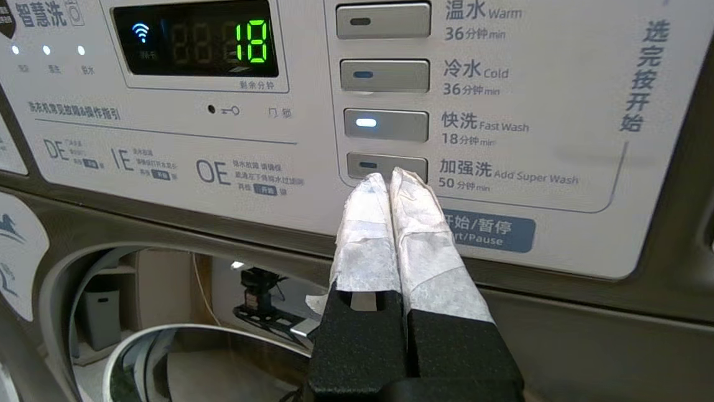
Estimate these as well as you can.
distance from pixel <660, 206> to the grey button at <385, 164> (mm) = 88
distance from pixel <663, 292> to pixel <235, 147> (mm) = 168
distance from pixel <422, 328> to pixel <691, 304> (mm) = 114
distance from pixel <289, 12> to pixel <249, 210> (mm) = 89
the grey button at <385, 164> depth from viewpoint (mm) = 146
